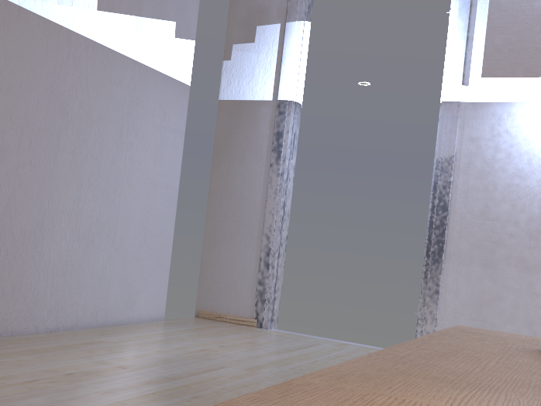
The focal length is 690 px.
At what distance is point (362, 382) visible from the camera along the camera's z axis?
102 cm

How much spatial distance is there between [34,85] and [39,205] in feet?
1.62

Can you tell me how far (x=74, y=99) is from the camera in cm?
303

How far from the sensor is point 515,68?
3220 mm

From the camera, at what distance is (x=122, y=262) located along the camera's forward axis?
3400 millimetres

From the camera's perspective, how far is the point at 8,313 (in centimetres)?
276

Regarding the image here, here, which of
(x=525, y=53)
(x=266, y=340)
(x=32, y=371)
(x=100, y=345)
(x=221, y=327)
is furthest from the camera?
(x=221, y=327)

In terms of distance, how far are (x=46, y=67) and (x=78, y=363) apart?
1.25m

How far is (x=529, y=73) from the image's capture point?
319 centimetres

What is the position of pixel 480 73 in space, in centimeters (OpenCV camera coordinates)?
(105, -65, 351)

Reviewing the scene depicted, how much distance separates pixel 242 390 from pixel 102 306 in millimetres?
1276

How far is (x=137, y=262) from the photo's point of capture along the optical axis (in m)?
3.52

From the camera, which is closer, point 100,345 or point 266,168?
point 100,345

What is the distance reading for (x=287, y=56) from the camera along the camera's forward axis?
3.97 m

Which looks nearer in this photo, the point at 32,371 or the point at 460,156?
the point at 32,371

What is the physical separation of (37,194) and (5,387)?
1.10 m

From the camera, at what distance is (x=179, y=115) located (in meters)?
3.77

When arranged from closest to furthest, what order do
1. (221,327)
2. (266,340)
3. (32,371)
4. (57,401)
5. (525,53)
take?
1. (57,401)
2. (32,371)
3. (525,53)
4. (266,340)
5. (221,327)

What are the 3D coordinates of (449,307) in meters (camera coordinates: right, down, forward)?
(0.90, 0.52, 3.45)

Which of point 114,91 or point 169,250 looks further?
point 169,250

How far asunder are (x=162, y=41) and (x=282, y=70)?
75cm

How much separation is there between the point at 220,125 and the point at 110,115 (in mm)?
996

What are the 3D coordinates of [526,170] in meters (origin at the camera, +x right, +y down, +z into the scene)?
(1.24, -0.16, 3.36)
